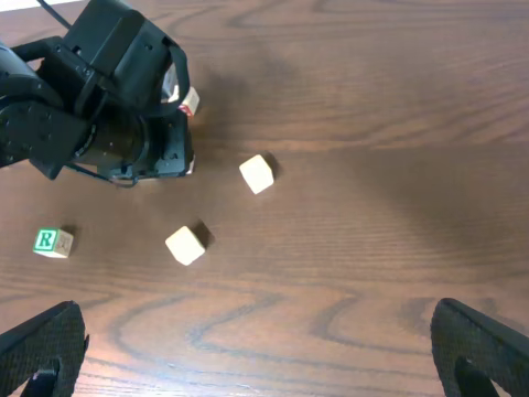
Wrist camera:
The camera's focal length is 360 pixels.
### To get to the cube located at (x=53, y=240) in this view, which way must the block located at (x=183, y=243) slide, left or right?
left

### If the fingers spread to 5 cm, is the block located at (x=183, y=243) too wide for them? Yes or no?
no

